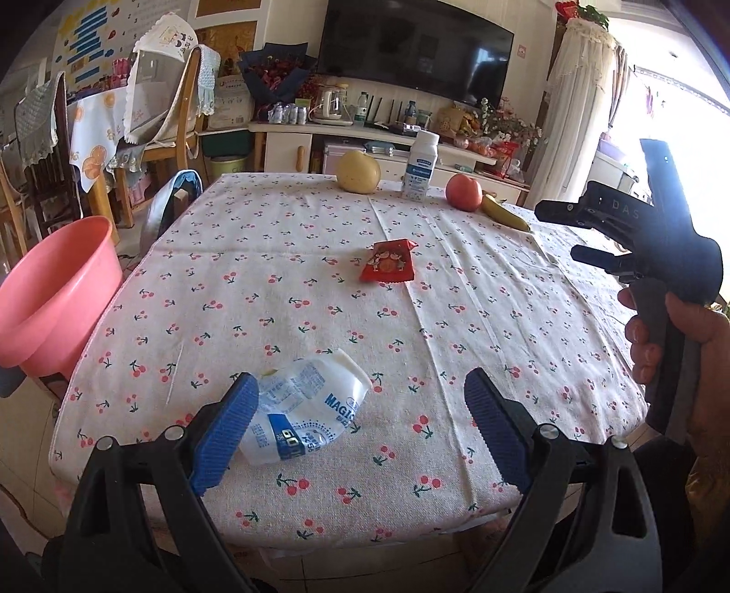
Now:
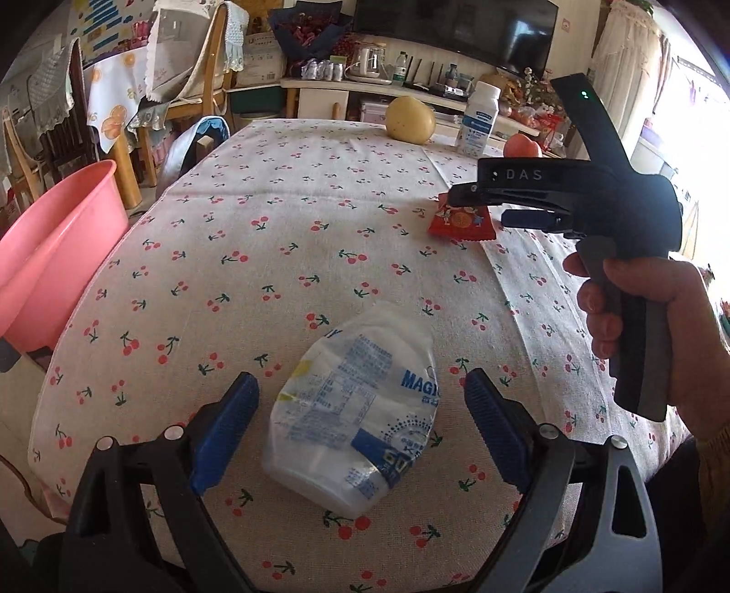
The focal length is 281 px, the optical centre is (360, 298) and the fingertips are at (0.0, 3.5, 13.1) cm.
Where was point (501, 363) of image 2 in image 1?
[411, 375]
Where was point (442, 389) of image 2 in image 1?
[361, 395]
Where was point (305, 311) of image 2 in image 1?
[263, 343]
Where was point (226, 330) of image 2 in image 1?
[209, 357]
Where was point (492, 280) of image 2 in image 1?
[410, 313]
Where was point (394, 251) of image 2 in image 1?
[331, 296]
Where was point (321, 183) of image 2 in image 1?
[277, 240]
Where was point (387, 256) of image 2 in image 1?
[325, 300]
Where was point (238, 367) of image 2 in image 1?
[220, 381]
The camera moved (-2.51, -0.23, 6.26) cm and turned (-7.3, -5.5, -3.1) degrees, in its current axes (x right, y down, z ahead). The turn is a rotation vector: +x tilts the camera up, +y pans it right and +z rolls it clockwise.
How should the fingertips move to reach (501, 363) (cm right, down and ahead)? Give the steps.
Match in image 1: (411, 375)
Lens distortion: too large to triangulate
Estimated depth ≈ 14.3 cm
Right of the camera ≈ 8.1 cm
Down from the camera ≈ 3.7 cm
From the fingertips = (right, down, depth) − fingertips = (8.1, 3.7, 14.3) − (0.0, 3.5, 13.1) = (8.1, 0.2, 1.2) cm
Between the fingers? no
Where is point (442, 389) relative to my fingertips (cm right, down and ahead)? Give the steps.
Match in image 1: (361, 395)
Lens distortion: too large to triangulate
Estimated depth ≈ 12.9 cm
Right of the camera ≈ 4.0 cm
Down from the camera ≈ 4.5 cm
From the fingertips = (right, down, depth) − fingertips = (4.0, 4.5, 12.9) − (0.0, 3.5, 13.1) = (4.0, 1.0, -0.2) cm
Between the fingers? maybe
